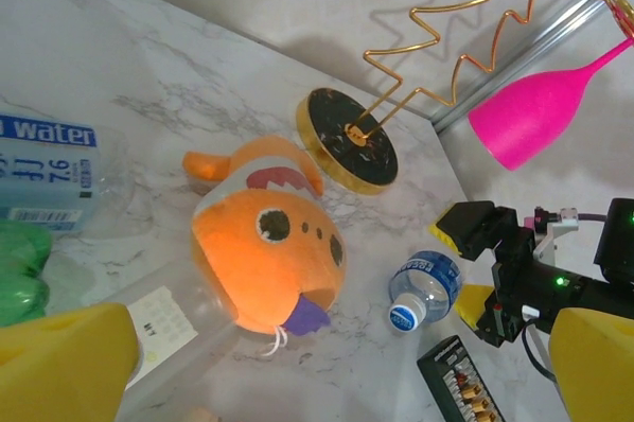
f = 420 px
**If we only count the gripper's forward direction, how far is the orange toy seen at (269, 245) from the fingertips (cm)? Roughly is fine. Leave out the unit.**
13

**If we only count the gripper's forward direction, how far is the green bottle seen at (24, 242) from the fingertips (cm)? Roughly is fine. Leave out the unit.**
9

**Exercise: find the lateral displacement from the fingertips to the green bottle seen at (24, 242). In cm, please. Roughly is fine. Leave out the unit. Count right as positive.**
-15

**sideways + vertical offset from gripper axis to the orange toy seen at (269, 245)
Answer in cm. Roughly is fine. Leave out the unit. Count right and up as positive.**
[-4, -7]

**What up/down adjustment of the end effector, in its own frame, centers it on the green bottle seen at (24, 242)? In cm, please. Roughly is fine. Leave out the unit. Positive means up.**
-4

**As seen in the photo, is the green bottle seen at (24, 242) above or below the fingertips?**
above

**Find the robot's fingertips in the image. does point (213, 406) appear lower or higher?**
lower

